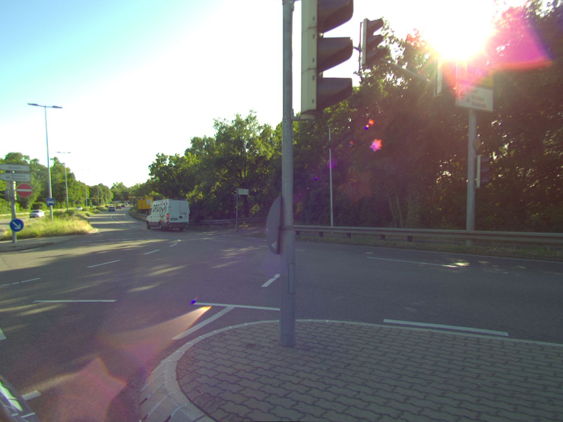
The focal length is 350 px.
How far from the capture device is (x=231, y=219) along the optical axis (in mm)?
31658

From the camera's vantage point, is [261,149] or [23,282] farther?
[261,149]

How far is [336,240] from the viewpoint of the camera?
17.3 meters

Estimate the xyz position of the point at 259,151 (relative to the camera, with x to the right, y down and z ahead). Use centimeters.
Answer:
(-194, -514, 3106)

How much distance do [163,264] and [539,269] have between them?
9879 mm

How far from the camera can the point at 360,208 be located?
2211cm

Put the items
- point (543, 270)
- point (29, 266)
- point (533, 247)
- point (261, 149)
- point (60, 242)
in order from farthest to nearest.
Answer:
point (261, 149) > point (60, 242) > point (533, 247) > point (29, 266) > point (543, 270)

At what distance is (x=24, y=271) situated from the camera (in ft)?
31.4

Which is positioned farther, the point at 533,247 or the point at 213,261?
the point at 533,247

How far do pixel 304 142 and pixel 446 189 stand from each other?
1029 cm

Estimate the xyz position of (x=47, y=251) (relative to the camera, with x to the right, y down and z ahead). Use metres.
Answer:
(-9.66, 1.61, 14.41)

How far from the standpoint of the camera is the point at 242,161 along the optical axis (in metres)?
30.5

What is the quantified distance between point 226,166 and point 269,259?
2129 cm

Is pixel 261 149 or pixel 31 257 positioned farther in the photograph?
pixel 261 149

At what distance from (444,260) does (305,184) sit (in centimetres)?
1499

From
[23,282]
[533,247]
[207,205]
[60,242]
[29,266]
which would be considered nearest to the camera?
[23,282]

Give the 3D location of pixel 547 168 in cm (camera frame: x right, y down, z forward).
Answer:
(1369, -214, 1821)

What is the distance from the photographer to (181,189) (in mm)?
50857

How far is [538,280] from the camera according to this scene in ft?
23.7

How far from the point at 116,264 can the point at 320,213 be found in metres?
16.3

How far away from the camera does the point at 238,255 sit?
12.2 m

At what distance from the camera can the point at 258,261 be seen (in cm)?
1052

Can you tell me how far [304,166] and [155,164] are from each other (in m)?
28.0
